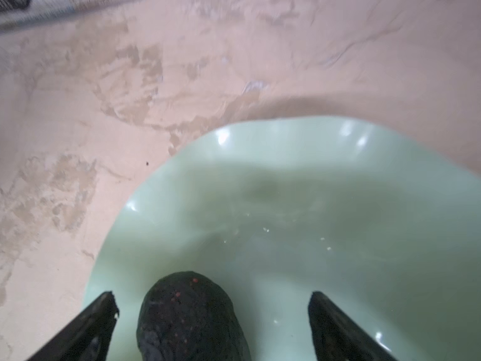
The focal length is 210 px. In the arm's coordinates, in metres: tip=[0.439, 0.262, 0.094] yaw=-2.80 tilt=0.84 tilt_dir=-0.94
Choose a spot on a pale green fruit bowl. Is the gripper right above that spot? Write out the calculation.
Pale green fruit bowl: pixel (292, 207)
Spot straight below the gripper: (232, 293)
Gap right in the picture ≈ 0.042 m
Gap up in the picture ≈ 0.051 m
Picture right, in the arm's axes = (cos(yaw), sin(yaw)) = (cos(-2.80), sin(-2.80)) = (-0.942, -0.335)
Picture up, in the arm's axes = (-sin(yaw), cos(yaw)) = (0.335, -0.942)
Move = gap right × picture right + gap up × picture up = 0.042 × (-0.942, -0.335) + 0.051 × (0.335, -0.942) = (-0.022, -0.062) m
New position = tip + move = (0.439, 0.262) + (-0.022, -0.062) = (0.417, 0.200) m
Length of the move = √((-0.022)² + (-0.062)²) = 0.066 m
Lined up (within 0.02 m)? 0.066 ≥ 0.02, so no
